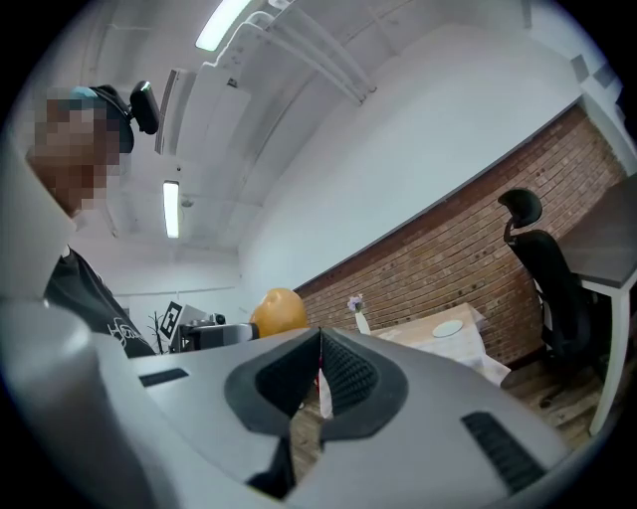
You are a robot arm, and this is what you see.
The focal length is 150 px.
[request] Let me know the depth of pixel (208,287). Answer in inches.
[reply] about 112.6 in
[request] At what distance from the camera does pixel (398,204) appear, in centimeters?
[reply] about 104.9 cm
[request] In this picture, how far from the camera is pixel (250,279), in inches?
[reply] about 118.3 in
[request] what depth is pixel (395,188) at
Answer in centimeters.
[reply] about 105.8 cm
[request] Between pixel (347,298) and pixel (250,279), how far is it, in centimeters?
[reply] about 231.0 cm
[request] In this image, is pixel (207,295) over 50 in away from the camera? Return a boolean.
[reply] true
